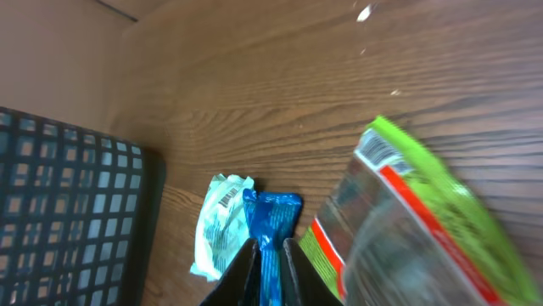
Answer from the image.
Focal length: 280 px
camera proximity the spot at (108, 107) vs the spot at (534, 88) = the spot at (534, 88)
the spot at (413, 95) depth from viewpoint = 8.4 in
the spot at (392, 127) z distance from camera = 8.0 in
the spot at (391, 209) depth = 6.4 in
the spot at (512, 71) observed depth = 6.9 in
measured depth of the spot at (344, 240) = 7.5 in
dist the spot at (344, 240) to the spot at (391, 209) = 1.7 in
